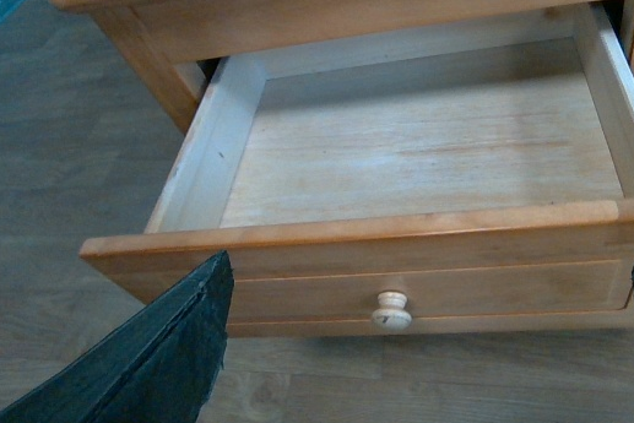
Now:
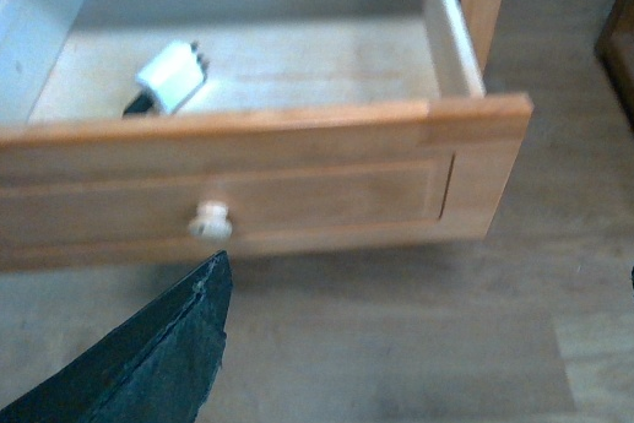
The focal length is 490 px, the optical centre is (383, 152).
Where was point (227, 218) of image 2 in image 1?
[406, 307]
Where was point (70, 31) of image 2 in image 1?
[256, 113]
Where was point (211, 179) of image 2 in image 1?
[393, 273]
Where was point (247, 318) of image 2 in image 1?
[409, 373]
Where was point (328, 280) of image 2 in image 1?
[488, 339]
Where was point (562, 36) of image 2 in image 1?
out of view
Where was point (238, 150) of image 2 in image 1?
[420, 250]
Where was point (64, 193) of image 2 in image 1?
[267, 282]
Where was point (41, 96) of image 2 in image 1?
[236, 176]
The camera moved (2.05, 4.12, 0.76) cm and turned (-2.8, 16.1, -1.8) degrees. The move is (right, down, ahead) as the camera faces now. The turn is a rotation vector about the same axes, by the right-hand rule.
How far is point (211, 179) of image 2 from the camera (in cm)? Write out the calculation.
Match in image 1: (393, 273)
Lens distortion: small
Corrected for the turn = (393, 273) rotated by (2.8, -16.1, 1.8) degrees = (249, 250)
Shift in y = 250 - 179 = 71 px
Pixels from centre = 250 - 152 = 98 px
Depth = (focal length * move down - pixels from centre * move ahead) / shift = (490 * 4.12 - 98 * 0.76) / 71 = (2018.8 - 74.48) / 71 = 1944.32 / 71 = 27.4 cm
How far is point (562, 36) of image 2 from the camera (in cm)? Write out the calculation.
Match in image 1: out of view, so can't triangulate
Estimated depth: about 92.3 cm
